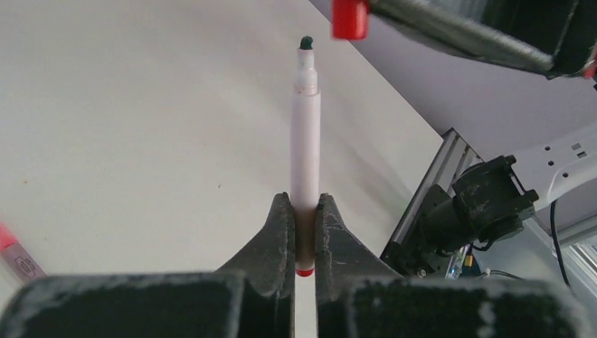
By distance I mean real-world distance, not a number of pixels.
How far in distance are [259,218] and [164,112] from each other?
0.489ft

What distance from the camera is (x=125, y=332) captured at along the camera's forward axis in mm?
32

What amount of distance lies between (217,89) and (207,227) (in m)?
0.18

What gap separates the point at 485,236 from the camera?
1.458 ft

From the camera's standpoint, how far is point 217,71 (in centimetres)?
49.0

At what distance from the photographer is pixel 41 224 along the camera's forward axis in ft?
0.97

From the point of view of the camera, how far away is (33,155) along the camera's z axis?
31.9cm

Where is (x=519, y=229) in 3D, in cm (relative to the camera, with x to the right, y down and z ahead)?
(25.1, 6.8, 43.1)

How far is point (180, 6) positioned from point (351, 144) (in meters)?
0.30

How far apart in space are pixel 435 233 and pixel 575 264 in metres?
0.46

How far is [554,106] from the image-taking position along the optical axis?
0.67 m

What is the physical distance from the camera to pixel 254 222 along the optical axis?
40.0cm

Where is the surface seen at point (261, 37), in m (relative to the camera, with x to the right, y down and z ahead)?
(-0.055, -0.200, 0.585)

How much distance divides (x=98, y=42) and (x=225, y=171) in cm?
19.3

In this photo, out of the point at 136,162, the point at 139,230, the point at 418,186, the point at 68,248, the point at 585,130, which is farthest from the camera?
the point at 418,186

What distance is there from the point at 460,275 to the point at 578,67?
1.526 ft

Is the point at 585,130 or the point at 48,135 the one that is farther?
the point at 585,130

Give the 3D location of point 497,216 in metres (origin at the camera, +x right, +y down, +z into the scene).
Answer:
(0.221, 0.053, 0.425)

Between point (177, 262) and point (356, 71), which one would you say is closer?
point (177, 262)

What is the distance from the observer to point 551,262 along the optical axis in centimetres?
69.9

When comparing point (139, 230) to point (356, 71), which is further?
point (356, 71)

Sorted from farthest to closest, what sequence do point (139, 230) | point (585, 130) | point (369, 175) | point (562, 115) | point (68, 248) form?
point (562, 115)
point (369, 175)
point (585, 130)
point (139, 230)
point (68, 248)

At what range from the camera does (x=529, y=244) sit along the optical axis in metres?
0.69
